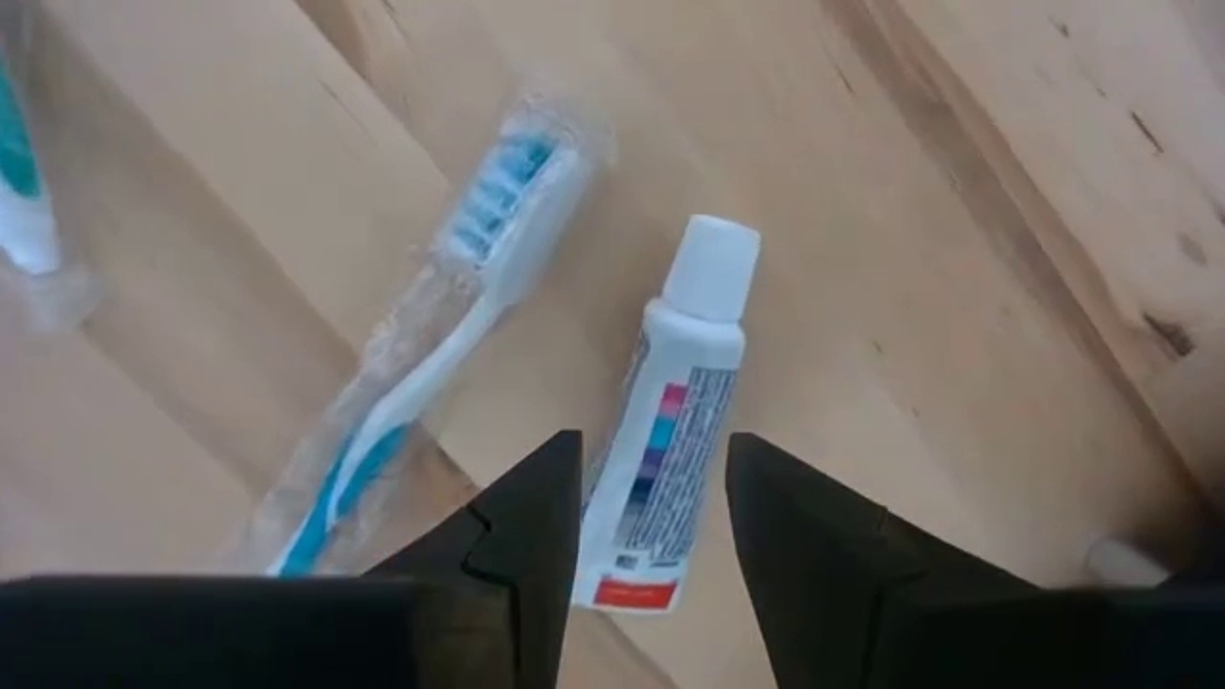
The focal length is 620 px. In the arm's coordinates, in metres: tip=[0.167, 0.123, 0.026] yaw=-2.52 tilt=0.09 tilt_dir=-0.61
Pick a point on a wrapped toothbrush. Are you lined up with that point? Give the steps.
Wrapped toothbrush: pixel (431, 383)
Spot straight below the gripper: (663, 411)
Error right in the picture ≈ -0.051 m
Error up in the picture ≈ 0.002 m
Picture right, in the arm's axes = (cos(yaw), sin(yaw)) = (cos(-2.52), sin(-2.52)) = (-0.813, -0.582)
Picture up, in the arm's axes = (-sin(yaw), cos(yaw)) = (0.582, -0.813)
Move = error right * picture right + error up * picture up = -0.051 * (-0.813, -0.582) + 0.002 * (0.582, -0.813) = (0.043, 0.028) m
New position = tip + move = (0.167, 0.123) + (0.043, 0.028) = (0.210, 0.151) m
Length of the move = sqrt(0.043^2 + 0.028^2) = 0.051 m
Lined up (within 0.02 m)? 0.051 >= 0.02, so no
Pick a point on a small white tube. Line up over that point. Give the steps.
Small white tube: pixel (674, 422)
Spot straight below the gripper: (663, 411)
Error right in the picture ≈ 0.003 m
Error up in the picture ≈ -0.003 m
Picture right, in the arm's axes = (cos(yaw), sin(yaw)) = (cos(-2.52), sin(-2.52)) = (-0.813, -0.582)
Picture up, in the arm's axes = (-sin(yaw), cos(yaw)) = (0.582, -0.813)
Move = error right * picture right + error up * picture up = 0.003 * (-0.813, -0.582) + (-0.003) * (0.582, -0.813) = (-0.004, 0.001) m
New position = tip + move = (0.167, 0.123) + (-0.004, 0.001) = (0.163, 0.124) m
Length of the move = sqrt((-0.004)^2 + 0.001^2) = 0.004 m
Lined up already (within 0.02 m)? 0.004 < 0.02, so yes
